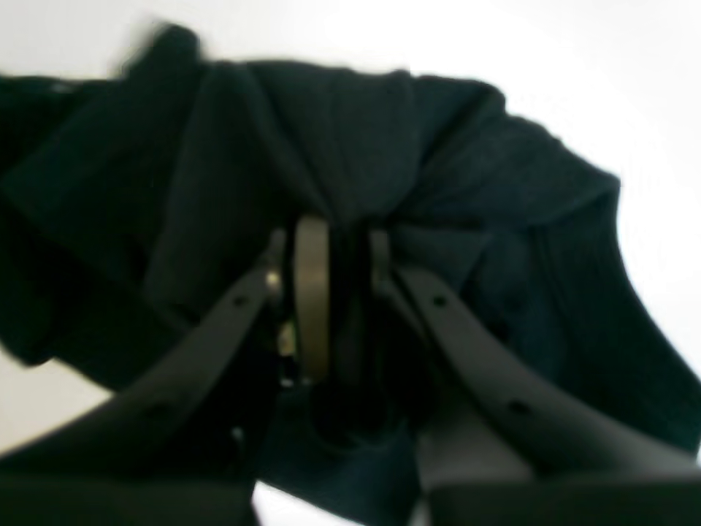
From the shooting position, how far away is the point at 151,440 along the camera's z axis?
5.0cm

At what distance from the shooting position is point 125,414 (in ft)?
0.18

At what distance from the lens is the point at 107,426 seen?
0.05 m

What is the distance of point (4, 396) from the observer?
0.27m

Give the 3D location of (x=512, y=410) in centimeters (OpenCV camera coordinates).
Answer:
(2.3, 2.1, 5.7)

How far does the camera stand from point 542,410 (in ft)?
0.18

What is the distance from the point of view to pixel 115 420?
0.05 m

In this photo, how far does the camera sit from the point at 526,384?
0.200ft

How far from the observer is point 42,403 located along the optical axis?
0.26m

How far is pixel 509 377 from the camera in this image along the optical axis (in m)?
0.06
